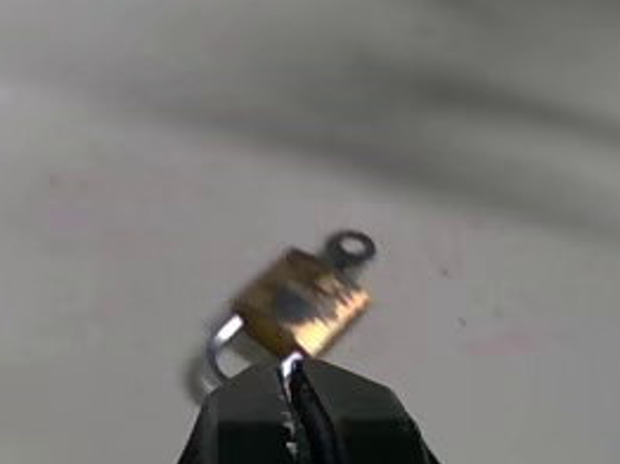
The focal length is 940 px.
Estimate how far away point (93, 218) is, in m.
0.23
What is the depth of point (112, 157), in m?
0.24
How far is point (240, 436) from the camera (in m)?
0.08
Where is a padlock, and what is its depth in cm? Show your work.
Position in the image: (299, 301)
Endpoints: (258, 273), (328, 351)
Span in pixels = sqrt((328 - 258)**2 + (351 - 273)**2) = 105 px
True span ~ 2.4 cm
Distance = focal length * true span / span in pixels = 940 * 2.4 / 105 = 21.5 cm
